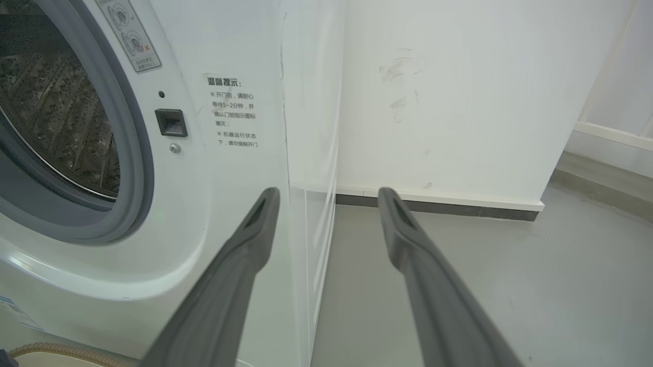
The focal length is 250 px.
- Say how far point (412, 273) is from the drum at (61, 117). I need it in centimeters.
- About 72.4 cm
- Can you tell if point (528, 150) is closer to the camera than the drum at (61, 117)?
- No
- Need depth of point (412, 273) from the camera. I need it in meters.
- About 0.077 m
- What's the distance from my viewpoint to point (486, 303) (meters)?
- About 0.569 m
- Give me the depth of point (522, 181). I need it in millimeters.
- About 795 mm
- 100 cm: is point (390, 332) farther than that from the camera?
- No
